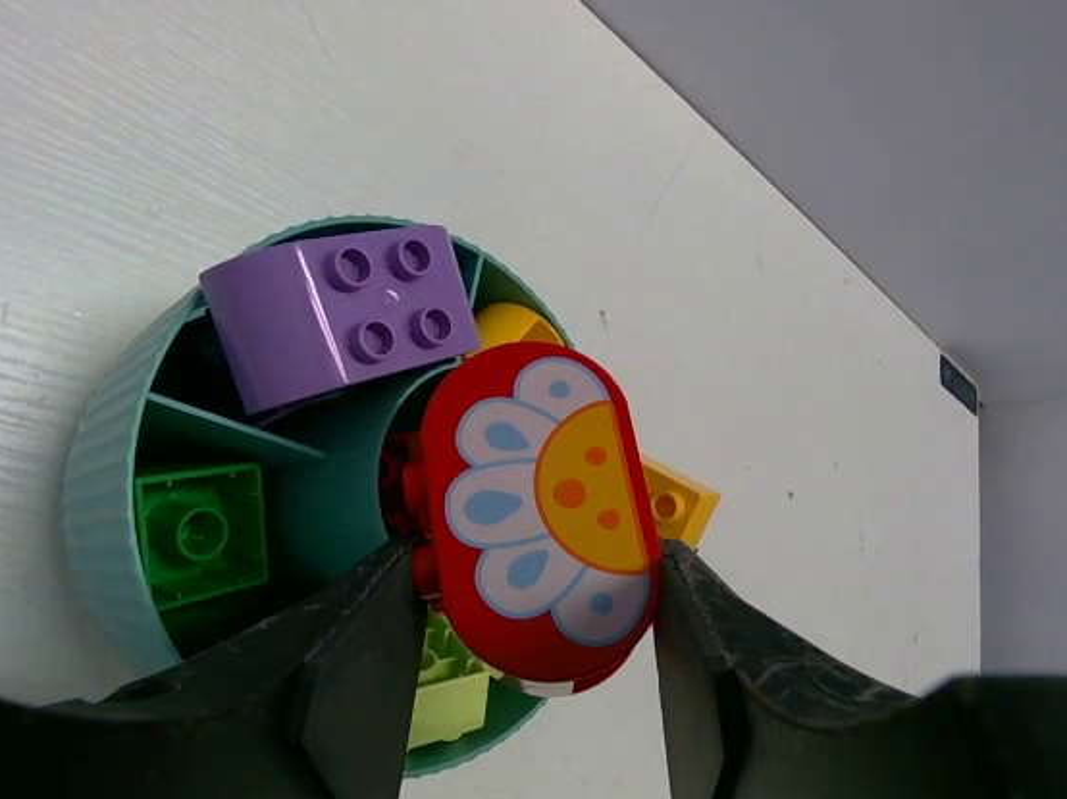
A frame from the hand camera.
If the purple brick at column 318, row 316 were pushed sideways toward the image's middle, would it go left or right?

Right.

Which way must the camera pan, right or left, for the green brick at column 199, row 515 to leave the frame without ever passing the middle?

Right.

